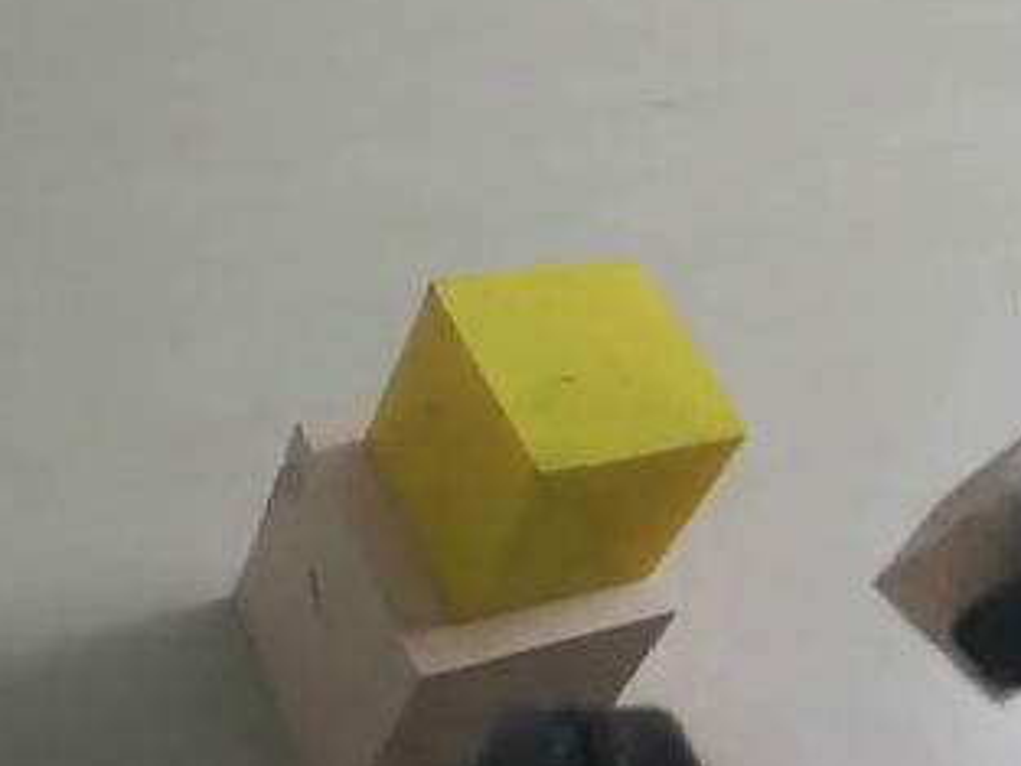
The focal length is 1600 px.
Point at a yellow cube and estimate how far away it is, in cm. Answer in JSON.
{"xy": [556, 425], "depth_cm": 35.0}
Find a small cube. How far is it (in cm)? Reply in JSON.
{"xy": [386, 686], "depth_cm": 38.1}
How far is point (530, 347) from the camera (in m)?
0.364
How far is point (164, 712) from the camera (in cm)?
43.0
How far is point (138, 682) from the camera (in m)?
0.433
